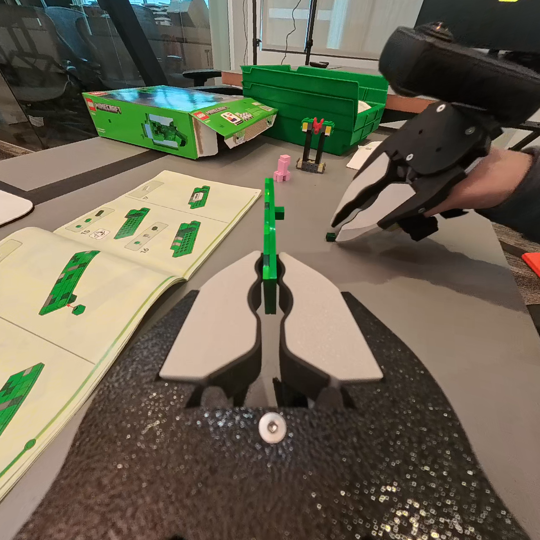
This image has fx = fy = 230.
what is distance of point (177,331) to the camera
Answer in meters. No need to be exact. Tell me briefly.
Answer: It's 0.08 metres away.
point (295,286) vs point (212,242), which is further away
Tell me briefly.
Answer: My answer is point (212,242).
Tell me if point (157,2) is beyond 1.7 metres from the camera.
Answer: Yep.
